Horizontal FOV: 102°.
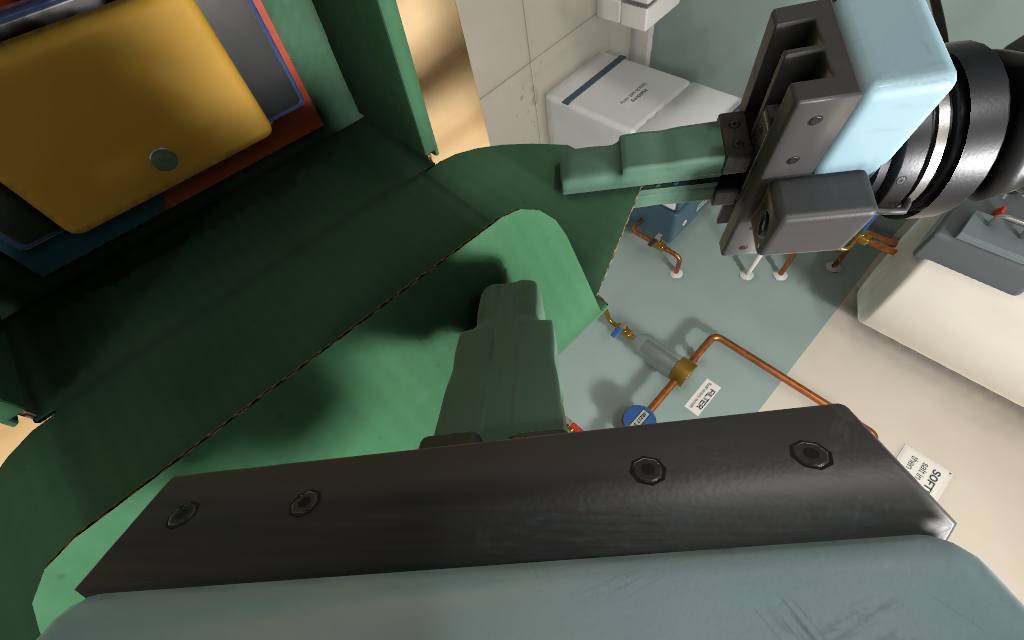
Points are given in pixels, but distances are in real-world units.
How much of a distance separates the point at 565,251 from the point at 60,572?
173 millimetres

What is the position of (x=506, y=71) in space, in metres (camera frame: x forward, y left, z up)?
(1.414, 0.019, 0.837)

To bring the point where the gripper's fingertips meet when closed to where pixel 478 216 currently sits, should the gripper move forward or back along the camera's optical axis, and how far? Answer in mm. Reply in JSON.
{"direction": "forward", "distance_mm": 68}

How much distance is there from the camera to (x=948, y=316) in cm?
107.8

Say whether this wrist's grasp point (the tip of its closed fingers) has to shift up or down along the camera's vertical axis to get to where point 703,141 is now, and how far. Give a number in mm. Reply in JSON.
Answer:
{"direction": "up", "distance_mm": 76}

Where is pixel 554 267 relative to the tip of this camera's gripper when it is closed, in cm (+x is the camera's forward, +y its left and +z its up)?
(1.5, -1.6, 1.6)

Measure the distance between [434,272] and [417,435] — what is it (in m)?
0.058

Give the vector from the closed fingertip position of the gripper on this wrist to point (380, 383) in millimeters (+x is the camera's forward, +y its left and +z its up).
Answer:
(-15, 44, -26)

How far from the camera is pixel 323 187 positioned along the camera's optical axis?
0.780 feet

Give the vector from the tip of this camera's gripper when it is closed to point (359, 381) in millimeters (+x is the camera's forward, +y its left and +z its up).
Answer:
(-18, 50, -25)

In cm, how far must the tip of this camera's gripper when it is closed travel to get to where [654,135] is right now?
11.4

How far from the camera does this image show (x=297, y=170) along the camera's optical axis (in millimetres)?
246

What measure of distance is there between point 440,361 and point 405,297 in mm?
26

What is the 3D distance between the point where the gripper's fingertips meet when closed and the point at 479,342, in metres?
0.040

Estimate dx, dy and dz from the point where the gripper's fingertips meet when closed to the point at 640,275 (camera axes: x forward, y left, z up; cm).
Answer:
(150.2, -50.6, 17.0)

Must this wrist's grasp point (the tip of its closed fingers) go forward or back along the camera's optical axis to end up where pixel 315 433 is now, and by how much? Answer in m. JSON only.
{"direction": "back", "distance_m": 0.023}

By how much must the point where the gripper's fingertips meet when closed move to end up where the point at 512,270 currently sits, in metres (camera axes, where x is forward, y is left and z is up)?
(0.005, 0.001, 0.014)

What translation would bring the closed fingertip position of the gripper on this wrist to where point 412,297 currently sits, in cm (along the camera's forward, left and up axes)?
(-1.4, 3.4, 0.2)

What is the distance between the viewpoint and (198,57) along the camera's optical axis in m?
0.170

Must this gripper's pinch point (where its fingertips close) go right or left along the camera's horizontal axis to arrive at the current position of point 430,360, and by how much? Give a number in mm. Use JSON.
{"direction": "left", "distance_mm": 29}
